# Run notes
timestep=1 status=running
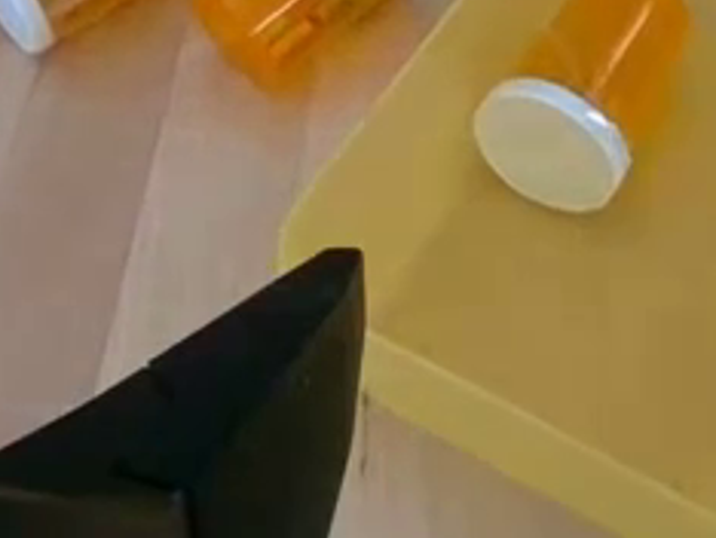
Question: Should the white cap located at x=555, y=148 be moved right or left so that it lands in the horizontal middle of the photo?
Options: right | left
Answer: left

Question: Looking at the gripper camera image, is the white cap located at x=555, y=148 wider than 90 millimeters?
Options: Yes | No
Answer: No

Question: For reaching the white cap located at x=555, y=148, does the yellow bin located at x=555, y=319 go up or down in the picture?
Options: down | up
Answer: up

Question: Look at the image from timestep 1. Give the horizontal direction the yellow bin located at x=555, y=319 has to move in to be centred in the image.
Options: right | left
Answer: left

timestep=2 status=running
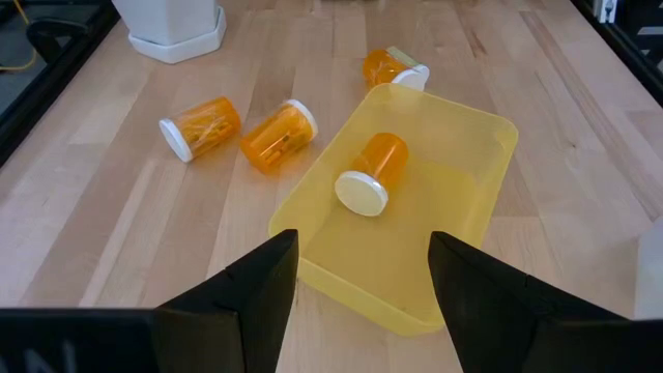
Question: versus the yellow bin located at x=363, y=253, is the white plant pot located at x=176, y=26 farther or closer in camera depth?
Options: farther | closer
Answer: farther

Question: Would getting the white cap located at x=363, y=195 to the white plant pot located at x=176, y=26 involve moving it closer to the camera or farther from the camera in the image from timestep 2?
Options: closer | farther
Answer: farther

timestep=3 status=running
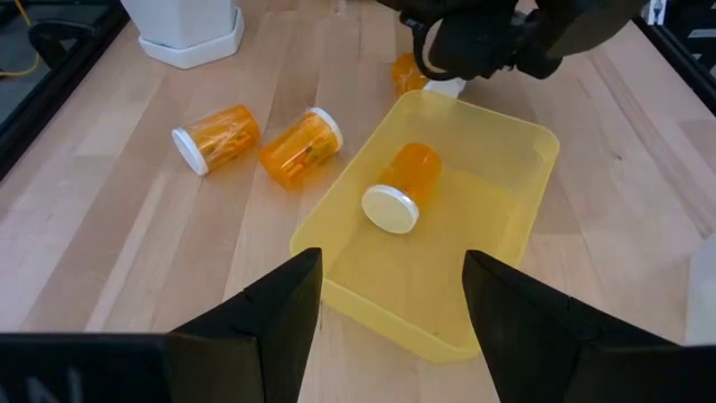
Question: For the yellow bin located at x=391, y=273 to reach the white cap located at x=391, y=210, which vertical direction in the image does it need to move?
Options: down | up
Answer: up

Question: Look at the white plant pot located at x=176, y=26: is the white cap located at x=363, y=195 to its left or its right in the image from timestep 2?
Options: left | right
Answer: right

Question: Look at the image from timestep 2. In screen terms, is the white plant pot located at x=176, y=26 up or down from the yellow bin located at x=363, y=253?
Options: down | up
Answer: up

